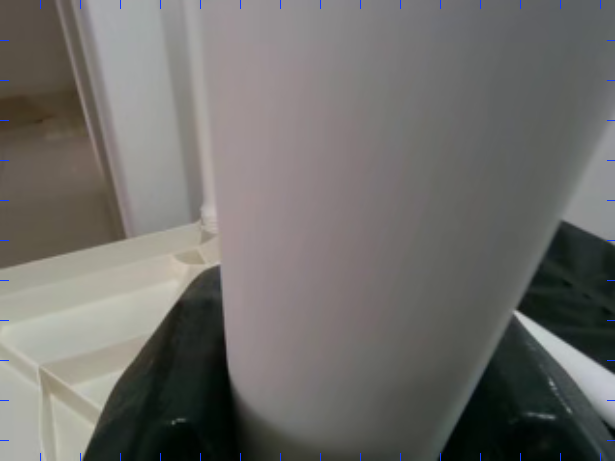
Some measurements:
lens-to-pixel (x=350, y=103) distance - 45 mm
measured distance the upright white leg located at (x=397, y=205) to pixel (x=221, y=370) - 31 mm
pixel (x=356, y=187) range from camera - 49 mm
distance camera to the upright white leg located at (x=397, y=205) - 50 mm
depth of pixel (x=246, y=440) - 63 mm
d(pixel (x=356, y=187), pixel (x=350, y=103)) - 9 mm
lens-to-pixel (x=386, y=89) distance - 43 mm
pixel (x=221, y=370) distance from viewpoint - 61 mm
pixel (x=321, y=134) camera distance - 47 mm
